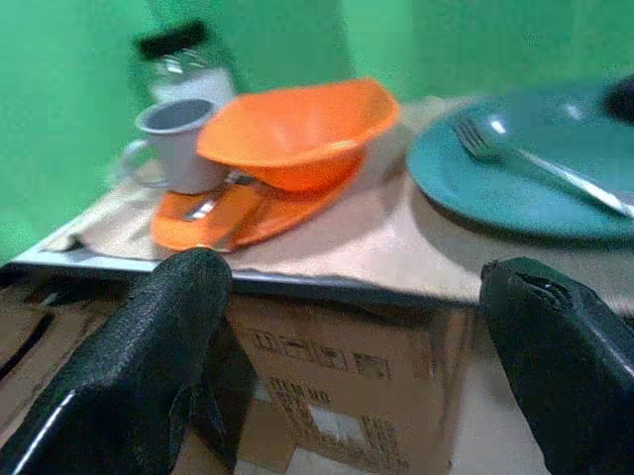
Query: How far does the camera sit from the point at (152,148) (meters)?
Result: 0.39
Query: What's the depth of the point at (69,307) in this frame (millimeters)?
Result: 600
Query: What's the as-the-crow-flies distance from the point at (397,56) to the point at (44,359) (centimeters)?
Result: 60
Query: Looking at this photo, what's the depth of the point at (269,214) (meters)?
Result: 0.35
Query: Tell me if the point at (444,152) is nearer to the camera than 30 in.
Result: yes
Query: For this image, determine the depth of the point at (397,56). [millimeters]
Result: 462
